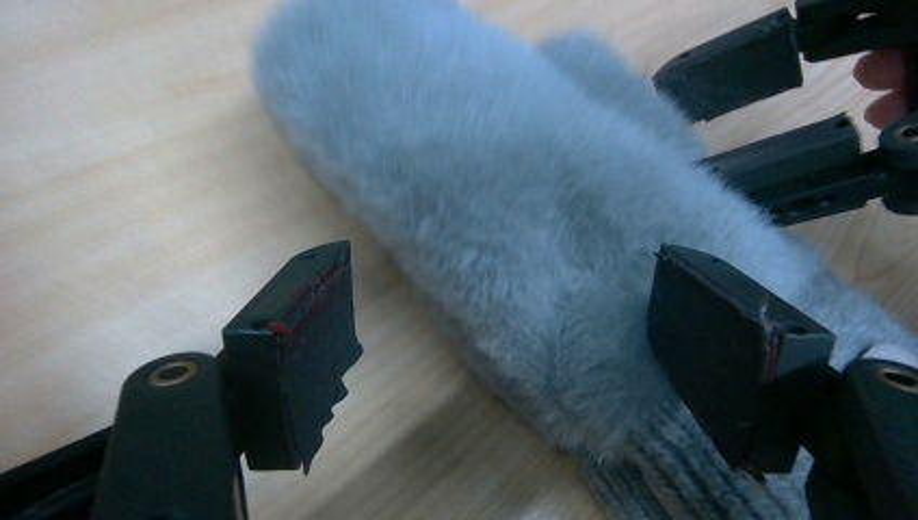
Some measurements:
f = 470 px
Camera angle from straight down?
29 degrees
